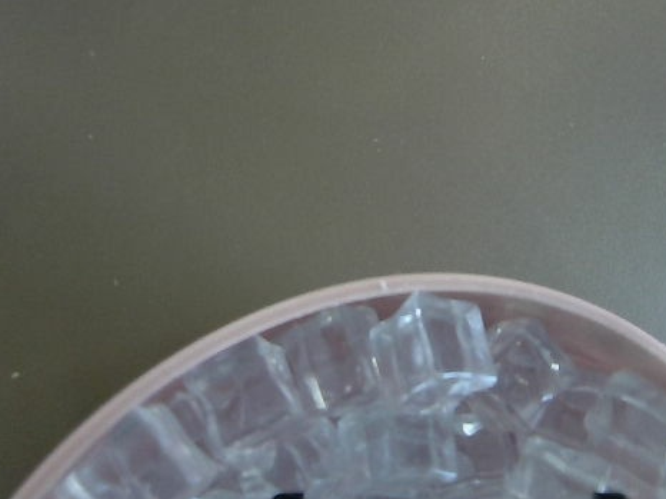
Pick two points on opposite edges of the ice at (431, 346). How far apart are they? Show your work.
Real span ~ 2.7 cm
Edges: (377, 361), (485, 333)
Apparent span = sqrt((485 - 377)**2 + (361 - 333)**2) = 112 px
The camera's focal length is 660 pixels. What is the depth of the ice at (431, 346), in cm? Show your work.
Distance = focal length * real span / apparent span = 660 * 2.7 / 112 = 15.9 cm
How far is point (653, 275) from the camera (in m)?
0.268
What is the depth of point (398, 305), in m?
0.164
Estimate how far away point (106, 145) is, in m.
0.218
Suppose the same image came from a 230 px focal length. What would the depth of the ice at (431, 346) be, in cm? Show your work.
Distance = focal length * real span / apparent span = 230 * 2.7 / 112 = 5.5 cm
